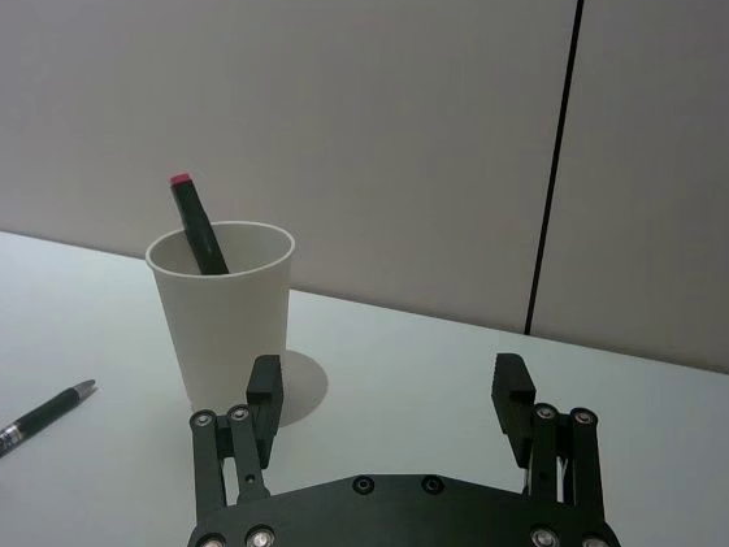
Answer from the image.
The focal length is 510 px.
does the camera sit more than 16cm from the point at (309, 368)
Yes
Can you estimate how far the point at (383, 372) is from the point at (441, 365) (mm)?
I'd say 46mm.
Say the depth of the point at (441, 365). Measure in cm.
40.2cm from the camera.
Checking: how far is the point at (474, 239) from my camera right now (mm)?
Looks like 432mm.
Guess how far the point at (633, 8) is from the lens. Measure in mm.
The point at (633, 8) sits about 327mm away.
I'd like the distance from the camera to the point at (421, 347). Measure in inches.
Approximately 16.7in.
